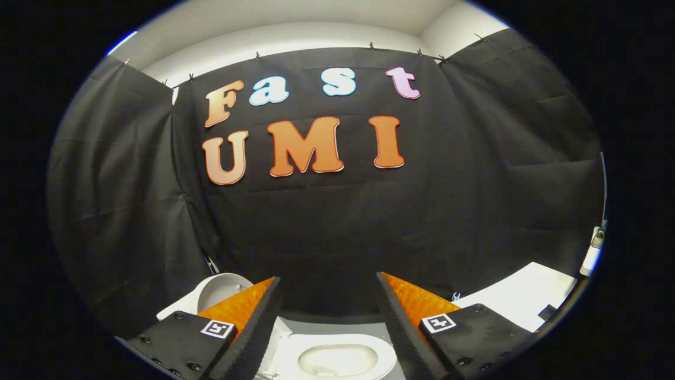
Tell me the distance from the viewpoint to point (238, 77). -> ~0.98 m
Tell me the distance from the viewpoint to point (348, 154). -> ~0.97 m
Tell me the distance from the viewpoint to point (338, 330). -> ~1.09 m
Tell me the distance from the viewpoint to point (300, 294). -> ~1.03 m
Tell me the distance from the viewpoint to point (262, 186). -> ~0.96 m
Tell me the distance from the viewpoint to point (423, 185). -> ~0.97 m
